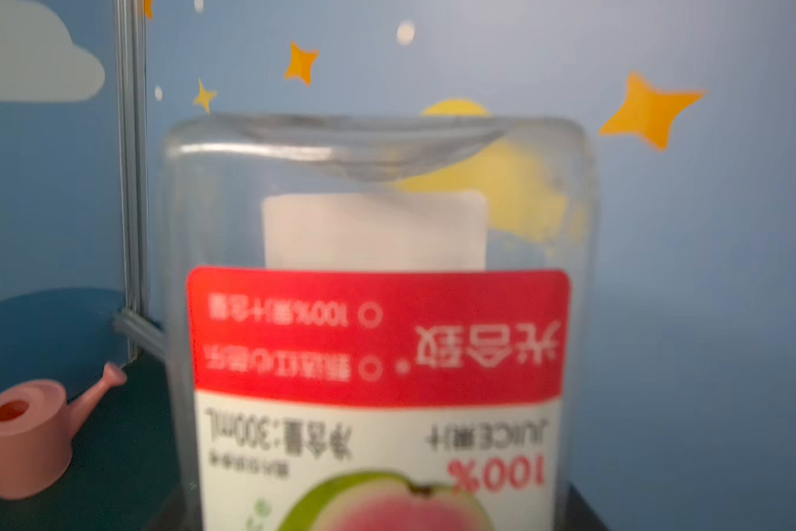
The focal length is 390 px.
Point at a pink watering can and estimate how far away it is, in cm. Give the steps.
Position in the image: (27, 429)
Edges: (0, 393), (71, 457)
Span in pixels = sqrt((71 - 0)**2 + (457 - 393)**2) = 96 px
True span ~ 13.3 cm
Distance from the camera = focal length * true span / span in pixels = 390 * 13.3 / 96 = 54.0 cm
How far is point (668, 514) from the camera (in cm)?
41.6
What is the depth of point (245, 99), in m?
0.571
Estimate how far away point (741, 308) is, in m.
0.348
